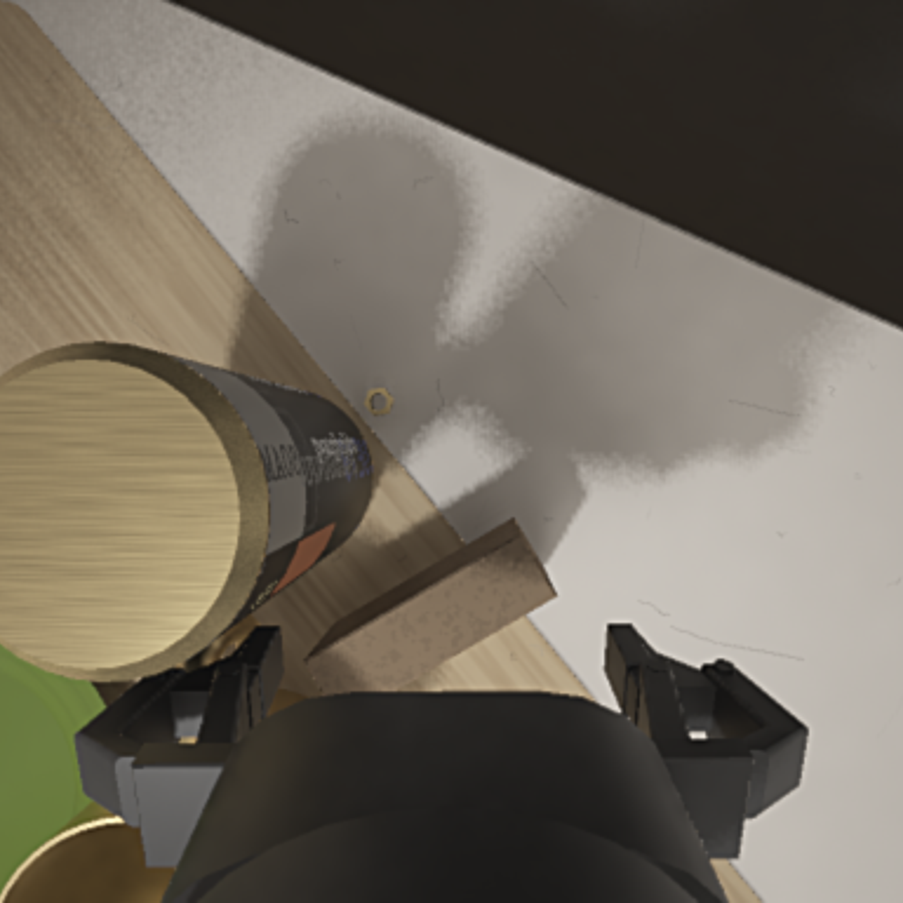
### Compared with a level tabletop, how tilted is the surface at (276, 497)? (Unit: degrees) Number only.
88

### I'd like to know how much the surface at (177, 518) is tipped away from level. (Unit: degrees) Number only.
0

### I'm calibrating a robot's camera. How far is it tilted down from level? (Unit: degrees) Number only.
87

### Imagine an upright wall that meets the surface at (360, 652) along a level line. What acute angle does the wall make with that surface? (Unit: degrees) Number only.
90

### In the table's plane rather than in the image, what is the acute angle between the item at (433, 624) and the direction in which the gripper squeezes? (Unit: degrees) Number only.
31

